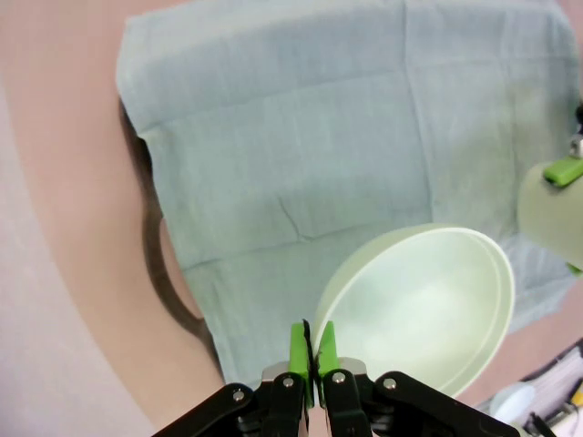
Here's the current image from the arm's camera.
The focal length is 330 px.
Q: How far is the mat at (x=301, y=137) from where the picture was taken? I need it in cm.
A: 22.3 centimetres.
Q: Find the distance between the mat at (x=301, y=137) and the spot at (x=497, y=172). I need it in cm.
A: 18.1 centimetres.
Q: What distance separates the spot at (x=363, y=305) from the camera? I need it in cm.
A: 16.0 centimetres.
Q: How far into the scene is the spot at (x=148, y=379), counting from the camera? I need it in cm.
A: 26.0 centimetres.
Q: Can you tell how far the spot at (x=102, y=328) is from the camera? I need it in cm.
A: 24.0 centimetres.
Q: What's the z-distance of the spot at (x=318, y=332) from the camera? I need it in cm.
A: 12.3 centimetres.
